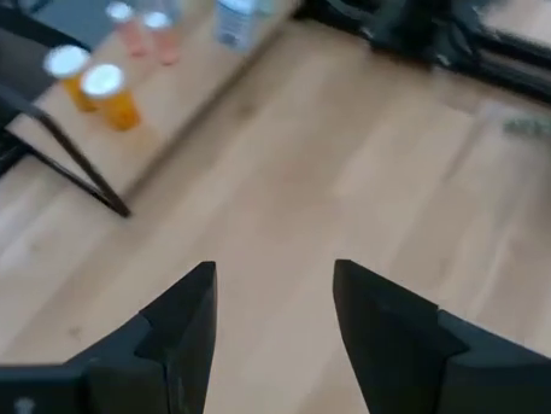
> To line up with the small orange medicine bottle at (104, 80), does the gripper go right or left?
Left
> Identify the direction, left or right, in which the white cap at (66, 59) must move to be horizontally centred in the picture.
Right
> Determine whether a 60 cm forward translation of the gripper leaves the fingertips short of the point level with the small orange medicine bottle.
No
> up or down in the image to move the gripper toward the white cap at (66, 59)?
Up
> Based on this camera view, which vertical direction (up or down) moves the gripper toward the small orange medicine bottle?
Up
